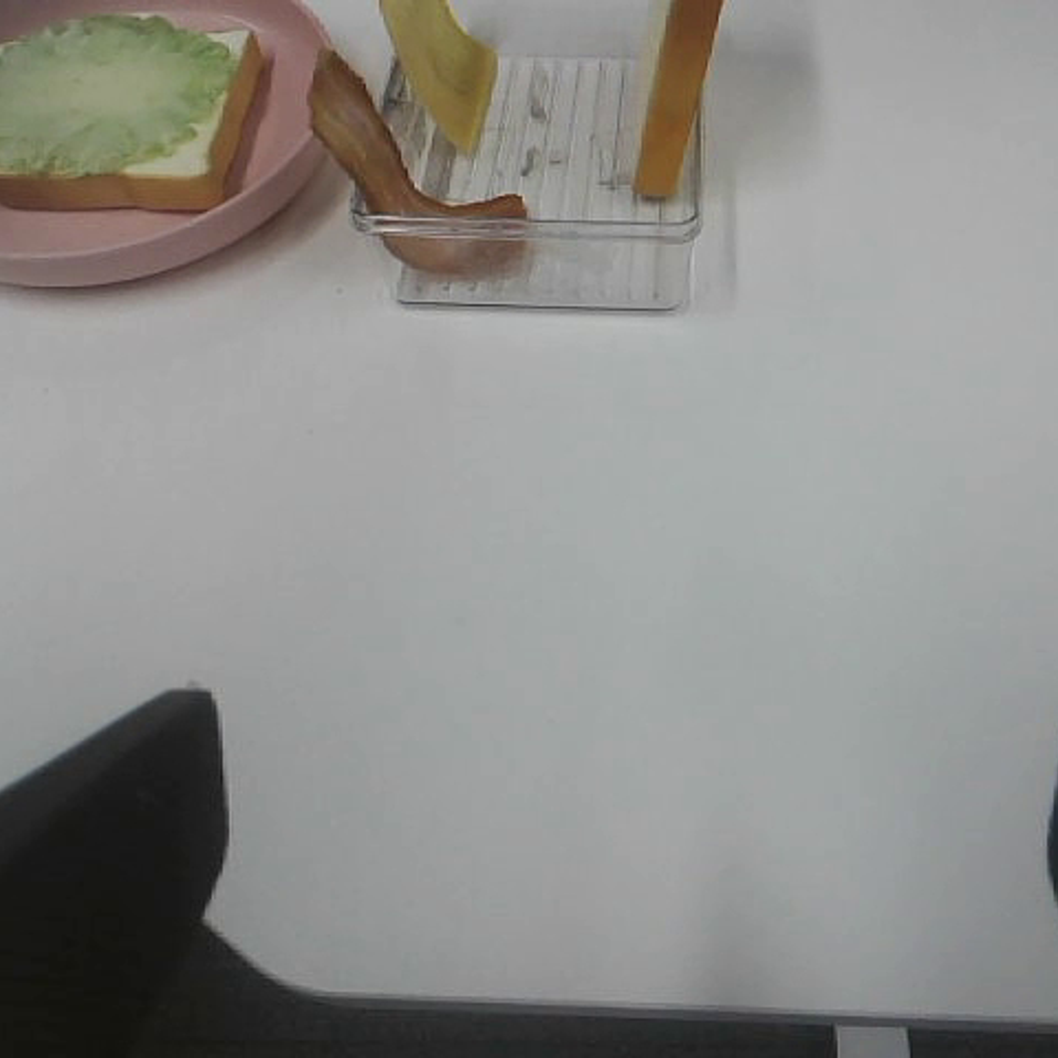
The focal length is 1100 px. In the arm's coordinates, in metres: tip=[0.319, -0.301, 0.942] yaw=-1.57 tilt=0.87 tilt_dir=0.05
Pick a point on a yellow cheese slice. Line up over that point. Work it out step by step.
Yellow cheese slice: pixel (450, 67)
Spot straight below the gripper: (673, 974)
Offset right in the image ≈ -0.093 m
Offset up in the image ≈ 0.377 m
Image right, in the arm's axes = (cos(yaw), sin(yaw)) = (cos(-1.57), sin(-1.57)) = (0.001, -1.000)
Image up, in the arm's axes = (-sin(yaw), cos(yaw)) = (1.000, 0.001)
Move = offset right * image right + offset up * image up = -0.093 * (0.001, -1.000) + 0.377 * (1.000, 0.001) = (0.377, 0.093) m
New position = tip + move = (0.319, -0.301) + (0.377, 0.093) = (0.696, -0.208) m
Distance to move = sqrt(0.377^2 + 0.093^2) = 0.388 m
Lined up before moving (within 0.02 m)? 0.388 >= 0.02, so no
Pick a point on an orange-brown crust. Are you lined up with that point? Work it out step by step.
Orange-brown crust: pixel (111, 188)
Spot straight below the gripper: (673, 974)
Offset right in the image ≈ -0.227 m
Offset up in the image ≈ 0.304 m
Image right, in the arm's axes = (cos(yaw), sin(yaw)) = (cos(-1.57), sin(-1.57)) = (0.001, -1.000)
Image up, in the arm's axes = (-sin(yaw), cos(yaw)) = (1.000, 0.001)
Move = offset right * image right + offset up * image up = -0.227 * (0.001, -1.000) + 0.304 * (1.000, 0.001) = (0.304, 0.227) m
New position = tip + move = (0.319, -0.301) + (0.304, 0.227) = (0.623, -0.074) m
Distance to move = sqrt(0.304^2 + 0.227^2) = 0.379 m
Lined up (within 0.02 m)? 0.379 >= 0.02, so no
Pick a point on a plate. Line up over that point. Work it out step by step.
Plate: pixel (27, 247)
Spot straight below the gripper: (673, 974)
Offset right in the image ≈ -0.263 m
Offset up in the image ≈ 0.284 m
Image right, in the arm's axes = (cos(yaw), sin(yaw)) = (cos(-1.57), sin(-1.57)) = (0.001, -1.000)
Image up, in the arm's axes = (-sin(yaw), cos(yaw)) = (1.000, 0.001)
Move = offset right * image right + offset up * image up = -0.263 * (0.001, -1.000) + 0.284 * (1.000, 0.001) = (0.284, 0.263) m
New position = tip + move = (0.319, -0.301) + (0.284, 0.263) = (0.603, -0.038) m
Distance to move = sqrt(0.284^2 + 0.263^2) = 0.387 m
Lined up before moving (within 0.02 m)? 0.387 >= 0.02, so no
